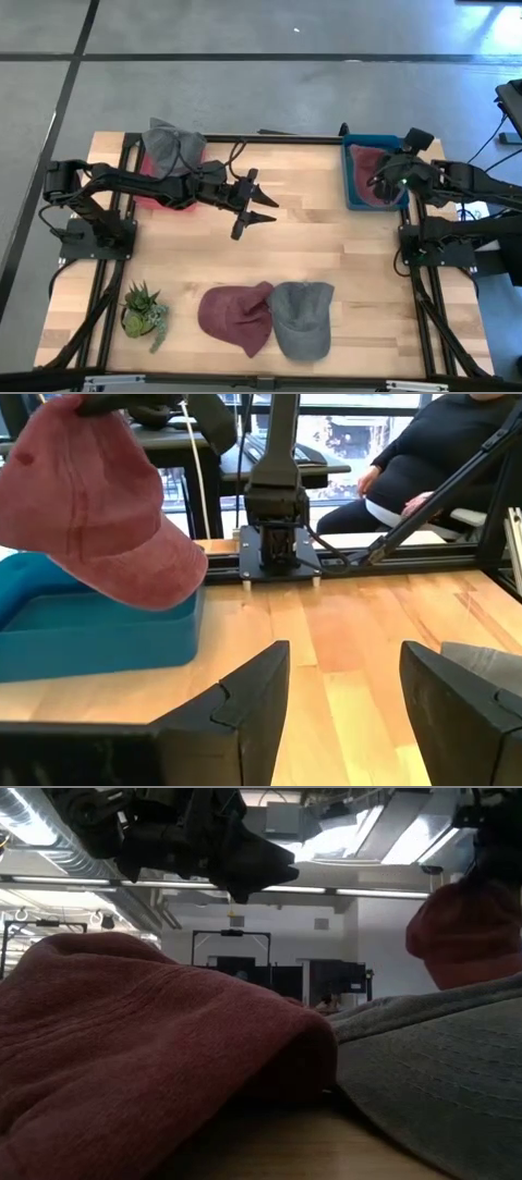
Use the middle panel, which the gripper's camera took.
Prompt: How far sideways must you move the gripper to be aligned with the blue bin at (66, 629)? Tell me briefly.
Response: 9.6 inches left or so.

Prompt: what's the side-to-side gap from the fingers to the dark red hat at (88, 503)
Tell me briefly.
Response: From here, 7.9 inches left.

Prompt: How far does the hand have to reach forward to get level with the blue bin at (66, 629)? Tell me briefly.
Response: 8.2 inches more.

Prompt: Suppose you drive the end effector forward by 16 inches. Would you still come up short of the dark red hat at (88, 503)?
Response: no

